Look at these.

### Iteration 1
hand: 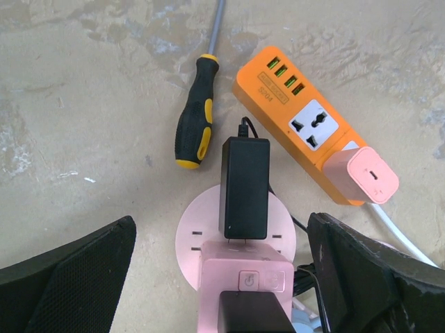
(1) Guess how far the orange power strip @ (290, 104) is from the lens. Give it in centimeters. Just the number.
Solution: 25.3
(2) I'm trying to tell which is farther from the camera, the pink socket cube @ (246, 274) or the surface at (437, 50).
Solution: surface at (437, 50)

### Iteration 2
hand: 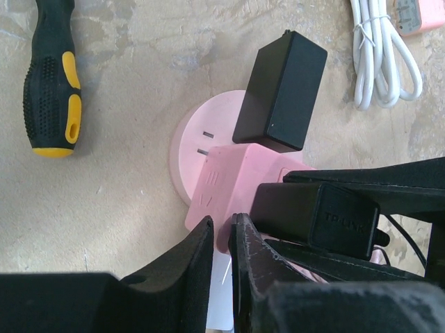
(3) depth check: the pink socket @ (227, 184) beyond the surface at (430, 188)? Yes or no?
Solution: Yes
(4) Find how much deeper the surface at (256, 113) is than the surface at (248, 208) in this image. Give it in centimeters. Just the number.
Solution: 3.7
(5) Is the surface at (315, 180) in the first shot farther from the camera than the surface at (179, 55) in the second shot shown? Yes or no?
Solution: Yes
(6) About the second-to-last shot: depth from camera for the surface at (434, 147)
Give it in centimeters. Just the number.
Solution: 29.2

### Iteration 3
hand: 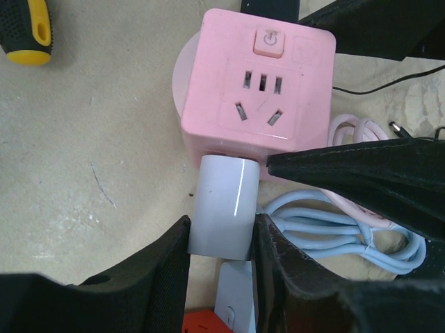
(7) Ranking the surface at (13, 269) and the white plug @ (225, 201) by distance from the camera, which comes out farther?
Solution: surface at (13, 269)
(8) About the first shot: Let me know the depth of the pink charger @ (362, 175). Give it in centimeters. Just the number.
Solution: 20.9
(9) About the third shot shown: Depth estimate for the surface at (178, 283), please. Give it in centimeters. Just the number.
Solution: 10.9

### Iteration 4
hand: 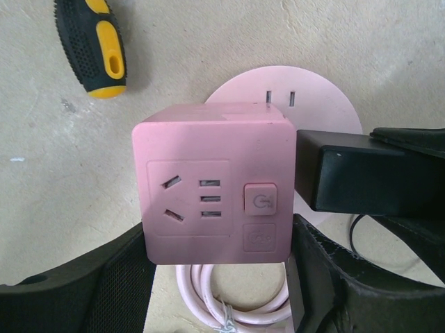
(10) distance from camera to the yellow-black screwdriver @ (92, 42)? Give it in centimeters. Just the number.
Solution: 15.4
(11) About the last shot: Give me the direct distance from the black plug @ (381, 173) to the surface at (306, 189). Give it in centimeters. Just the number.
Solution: 3.3
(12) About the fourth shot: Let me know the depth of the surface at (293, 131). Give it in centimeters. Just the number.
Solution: 9.9
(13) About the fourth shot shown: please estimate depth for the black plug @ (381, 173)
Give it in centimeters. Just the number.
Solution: 12.3
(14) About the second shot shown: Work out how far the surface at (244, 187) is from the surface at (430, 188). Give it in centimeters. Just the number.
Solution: 8.0
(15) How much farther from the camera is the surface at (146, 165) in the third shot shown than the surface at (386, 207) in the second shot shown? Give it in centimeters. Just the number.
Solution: 9.4
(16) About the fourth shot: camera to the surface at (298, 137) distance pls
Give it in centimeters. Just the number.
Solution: 14.8
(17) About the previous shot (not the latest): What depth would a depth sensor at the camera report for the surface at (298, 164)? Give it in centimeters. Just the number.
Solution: 11.4
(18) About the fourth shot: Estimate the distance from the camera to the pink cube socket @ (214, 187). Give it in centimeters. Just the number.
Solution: 10.7
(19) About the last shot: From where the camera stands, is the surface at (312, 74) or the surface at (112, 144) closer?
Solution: surface at (312, 74)
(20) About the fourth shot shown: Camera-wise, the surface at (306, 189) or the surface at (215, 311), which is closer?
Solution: surface at (306, 189)
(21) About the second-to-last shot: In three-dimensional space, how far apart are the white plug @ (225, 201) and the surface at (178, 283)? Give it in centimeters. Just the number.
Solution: 3.6
